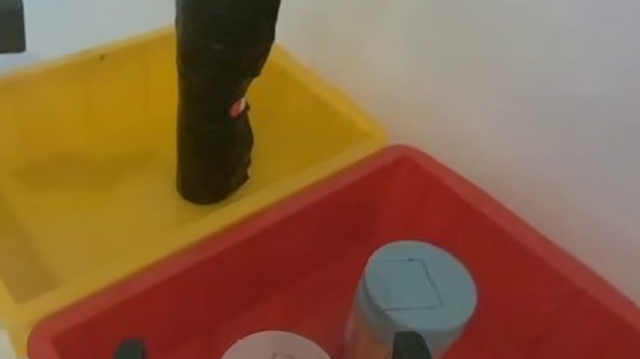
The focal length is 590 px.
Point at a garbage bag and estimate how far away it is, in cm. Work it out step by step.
Position in the image: (211, 73)
Opposite edges: (178, 67), (263, 69)
Apparent span = sqrt((263 - 178)^2 + (69 - 67)^2) = 85 px
Real span: about 4.5 cm
Depth = focal length * real span / apparent span = 590 * 4.5 / 85 = 31.2 cm
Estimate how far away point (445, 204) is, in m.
0.332
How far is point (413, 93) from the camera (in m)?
0.406
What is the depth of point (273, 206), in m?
0.305
